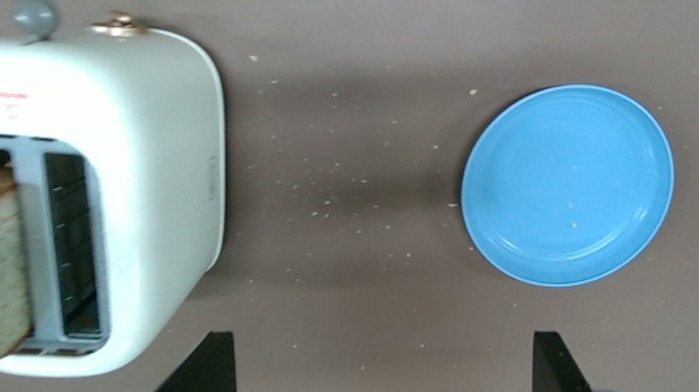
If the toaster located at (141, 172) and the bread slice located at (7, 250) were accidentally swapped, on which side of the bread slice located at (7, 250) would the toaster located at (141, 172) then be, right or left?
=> left
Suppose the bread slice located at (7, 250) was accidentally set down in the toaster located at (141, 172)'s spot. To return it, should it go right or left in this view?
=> left
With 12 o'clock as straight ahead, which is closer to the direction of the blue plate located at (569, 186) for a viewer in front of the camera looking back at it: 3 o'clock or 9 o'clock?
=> 9 o'clock
